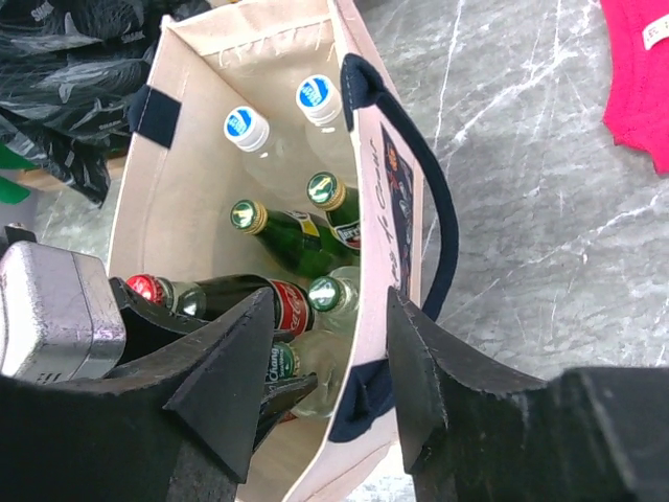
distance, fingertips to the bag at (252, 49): 247 mm
